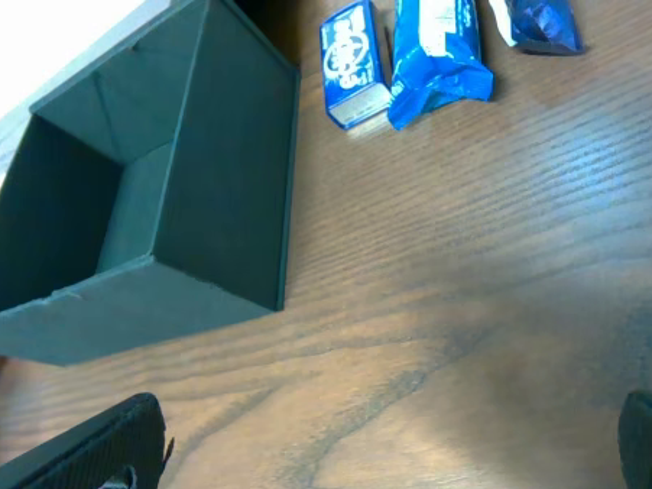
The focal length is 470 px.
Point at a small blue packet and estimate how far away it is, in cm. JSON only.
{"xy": [441, 74], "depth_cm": 22.5}
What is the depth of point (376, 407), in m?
0.203
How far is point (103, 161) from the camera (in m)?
0.384
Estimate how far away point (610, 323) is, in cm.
16.9
